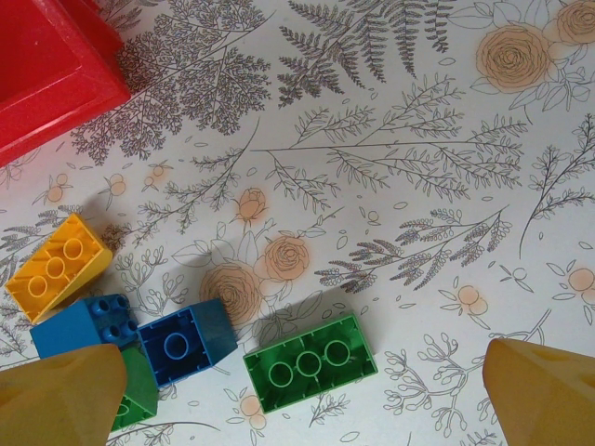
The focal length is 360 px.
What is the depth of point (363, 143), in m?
0.216
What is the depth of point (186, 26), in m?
0.243
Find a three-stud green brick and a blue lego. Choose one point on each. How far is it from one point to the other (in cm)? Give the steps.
Three-stud green brick: pixel (302, 366), depth ~ 19.0 cm
Blue lego: pixel (184, 343), depth ~ 18.8 cm
Offset across the image ~ 6.3 cm
Depth offset = 19.0 - 18.8 = 0.2 cm
Total distance = sqrt(offset across the image**2 + depth offset**2) = sqrt(6.3**2 + 0.2**2) = 6.3 cm
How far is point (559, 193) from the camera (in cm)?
19.6
